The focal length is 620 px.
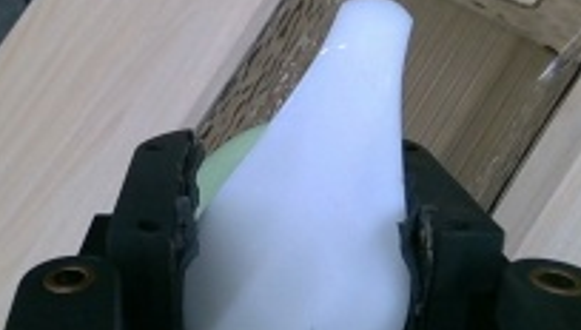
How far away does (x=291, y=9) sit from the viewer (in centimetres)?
36.8

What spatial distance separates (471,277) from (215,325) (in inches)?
1.42

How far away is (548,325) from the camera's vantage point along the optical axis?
67 mm

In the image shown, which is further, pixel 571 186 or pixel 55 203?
pixel 55 203

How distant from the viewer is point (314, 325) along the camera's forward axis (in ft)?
0.288

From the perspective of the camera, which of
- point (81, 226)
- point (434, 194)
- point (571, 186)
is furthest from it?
point (81, 226)

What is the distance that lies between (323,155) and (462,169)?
1.047 ft

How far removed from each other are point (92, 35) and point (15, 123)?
3.40 inches

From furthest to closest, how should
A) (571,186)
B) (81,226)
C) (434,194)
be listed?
(81,226) > (571,186) > (434,194)

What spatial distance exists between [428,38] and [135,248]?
0.366 m

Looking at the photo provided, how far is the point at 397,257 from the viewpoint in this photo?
91 millimetres

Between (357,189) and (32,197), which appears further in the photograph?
(32,197)

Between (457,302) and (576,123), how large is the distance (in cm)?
35.0

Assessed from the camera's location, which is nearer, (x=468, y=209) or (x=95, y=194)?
(x=468, y=209)

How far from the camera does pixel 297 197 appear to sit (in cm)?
9.3

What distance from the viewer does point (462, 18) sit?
0.413 metres

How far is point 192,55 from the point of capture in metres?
0.430

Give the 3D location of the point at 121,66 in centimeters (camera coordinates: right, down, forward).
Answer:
(-12.2, -7.1, 43.4)

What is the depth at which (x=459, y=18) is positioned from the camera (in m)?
0.413

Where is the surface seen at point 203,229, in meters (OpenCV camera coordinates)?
(-0.014, 0.010, 0.095)

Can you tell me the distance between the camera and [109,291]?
2.68 inches

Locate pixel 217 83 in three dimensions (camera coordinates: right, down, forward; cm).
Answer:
(-5.1, -5.6, 42.5)
